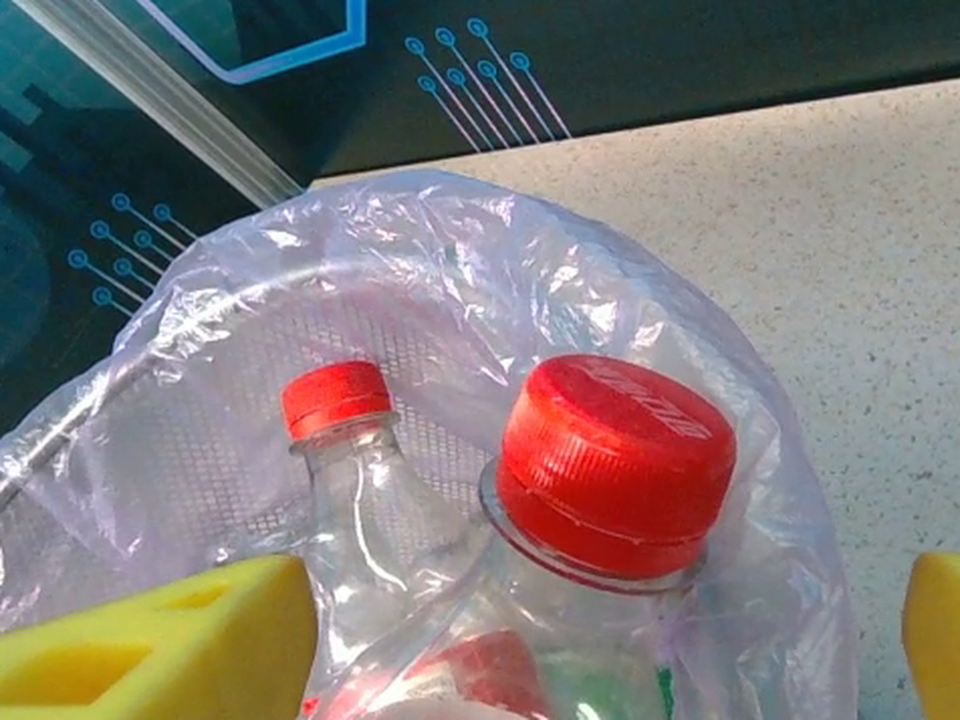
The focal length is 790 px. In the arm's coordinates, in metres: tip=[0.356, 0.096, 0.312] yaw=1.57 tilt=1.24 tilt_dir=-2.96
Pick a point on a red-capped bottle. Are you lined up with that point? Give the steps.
Red-capped bottle: at (610, 466)
Spot straight below the gripper: (607, 595)
Offset right in the image ≈ 0.005 m
Offset up in the image ≈ 0.012 m
Image right, in the arm's axes = (cos(yaw), sin(yaw)) = (cos(1.57), sin(1.57)) = (0.001, 1.000)
Image up, in the arm's axes = (-sin(yaw), cos(yaw)) = (-1.000, 0.001)
Move = offset right × image right + offset up × image up = 0.005 × (0.001, 1.000) + 0.012 × (-1.000, 0.001) = (-0.012, 0.005) m
New position = tip + move = (0.356, 0.096) + (-0.012, 0.005) = (0.344, 0.101) m
Distance to move = √((-0.012)² + 0.005²) = 0.013 m
Lined up (within 0.02 m)? 0.013 < 0.02, so yes
